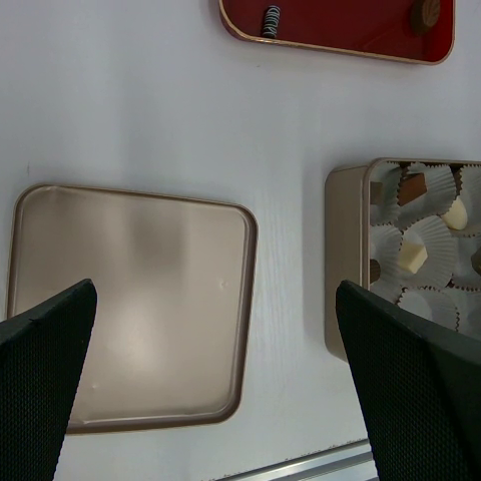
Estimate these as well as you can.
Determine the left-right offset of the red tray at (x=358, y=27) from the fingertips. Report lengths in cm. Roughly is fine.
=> 13 centimetres right.
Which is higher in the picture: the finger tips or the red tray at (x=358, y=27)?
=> In the picture, the red tray at (x=358, y=27) appears higher than the finger tips.
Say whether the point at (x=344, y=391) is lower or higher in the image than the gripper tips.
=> In the image, the point at (x=344, y=391) appears lower than the gripper tips.
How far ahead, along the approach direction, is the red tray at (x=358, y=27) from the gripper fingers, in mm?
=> Still 302 millimetres.
